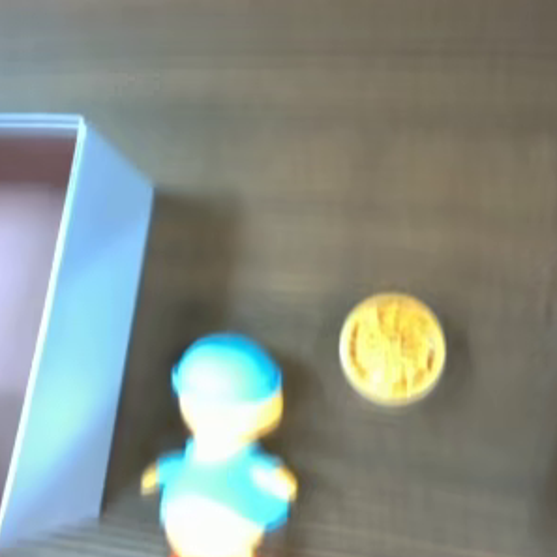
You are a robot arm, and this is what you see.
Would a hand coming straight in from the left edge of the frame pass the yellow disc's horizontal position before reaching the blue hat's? no
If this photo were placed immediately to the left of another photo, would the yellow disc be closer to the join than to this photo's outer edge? yes
